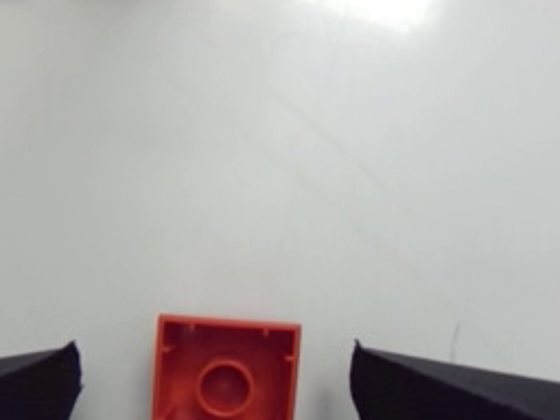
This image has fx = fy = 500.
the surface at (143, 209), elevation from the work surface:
0.0 cm
